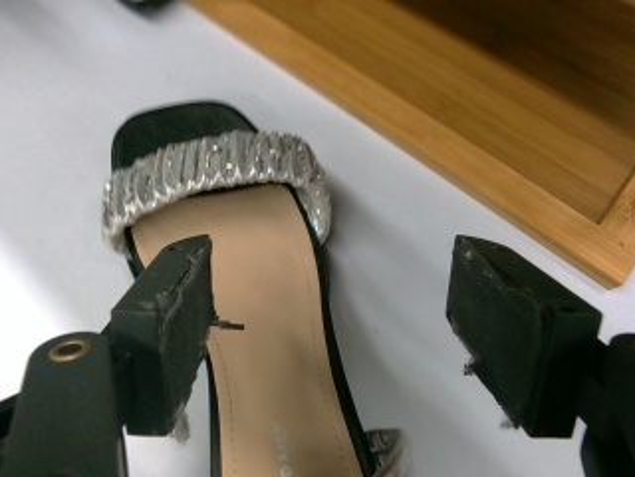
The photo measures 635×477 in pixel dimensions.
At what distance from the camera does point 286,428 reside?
0.137 meters

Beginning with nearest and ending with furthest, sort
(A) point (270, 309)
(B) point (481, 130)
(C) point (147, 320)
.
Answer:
(C) point (147, 320)
(A) point (270, 309)
(B) point (481, 130)

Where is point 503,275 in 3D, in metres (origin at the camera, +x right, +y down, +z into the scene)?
(0.035, 0.007, 0.084)

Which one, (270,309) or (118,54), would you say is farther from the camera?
(118,54)

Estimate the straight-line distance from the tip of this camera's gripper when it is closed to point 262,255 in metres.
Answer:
0.071

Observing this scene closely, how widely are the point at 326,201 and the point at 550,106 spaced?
0.482 ft

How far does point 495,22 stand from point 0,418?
298mm

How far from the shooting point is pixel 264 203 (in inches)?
7.63

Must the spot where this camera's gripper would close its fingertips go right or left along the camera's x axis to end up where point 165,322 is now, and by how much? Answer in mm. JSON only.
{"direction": "left", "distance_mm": 27}

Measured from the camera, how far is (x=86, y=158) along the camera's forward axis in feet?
0.729

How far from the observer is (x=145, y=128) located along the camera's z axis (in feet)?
0.661

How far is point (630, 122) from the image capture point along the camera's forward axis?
0.783 feet

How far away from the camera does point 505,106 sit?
0.787 feet

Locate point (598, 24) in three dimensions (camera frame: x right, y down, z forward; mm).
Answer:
(166, -127, 265)

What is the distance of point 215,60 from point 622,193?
22.6cm

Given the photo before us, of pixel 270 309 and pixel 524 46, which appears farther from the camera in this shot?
pixel 524 46

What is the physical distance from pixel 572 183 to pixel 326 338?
0.154 metres

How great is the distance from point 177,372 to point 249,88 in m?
0.200

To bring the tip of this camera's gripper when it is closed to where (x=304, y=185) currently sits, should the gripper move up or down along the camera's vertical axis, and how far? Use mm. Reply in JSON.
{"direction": "up", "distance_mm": 29}

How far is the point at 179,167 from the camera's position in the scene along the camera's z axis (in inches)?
6.55

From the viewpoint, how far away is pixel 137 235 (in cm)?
18.0

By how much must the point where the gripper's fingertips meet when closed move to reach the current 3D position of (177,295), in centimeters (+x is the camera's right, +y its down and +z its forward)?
(-2.7, 0.2, -3.6)

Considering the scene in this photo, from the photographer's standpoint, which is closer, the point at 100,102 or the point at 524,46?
the point at 100,102

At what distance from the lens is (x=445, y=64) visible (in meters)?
0.250

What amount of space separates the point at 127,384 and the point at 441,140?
19.7 centimetres

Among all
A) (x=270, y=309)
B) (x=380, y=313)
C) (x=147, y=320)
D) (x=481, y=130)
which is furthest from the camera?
(x=481, y=130)

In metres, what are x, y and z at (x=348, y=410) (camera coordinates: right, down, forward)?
(0.010, 0.057, 0.143)
